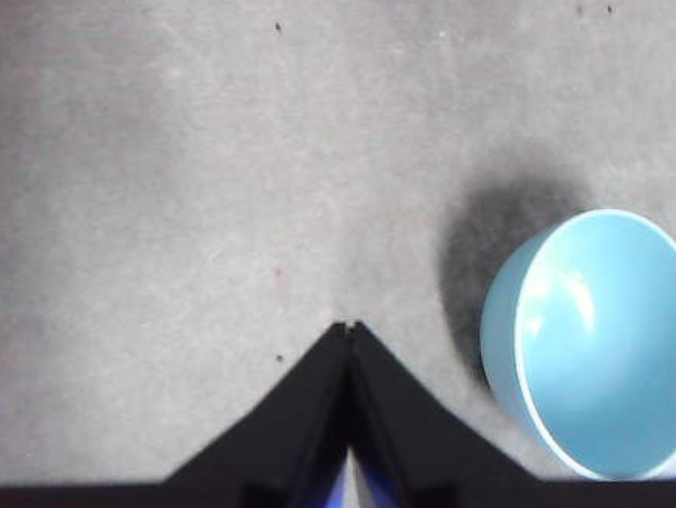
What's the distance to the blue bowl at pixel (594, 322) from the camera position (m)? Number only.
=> 0.376
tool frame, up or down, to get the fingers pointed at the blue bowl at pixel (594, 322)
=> down
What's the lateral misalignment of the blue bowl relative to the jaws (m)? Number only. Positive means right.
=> +0.131
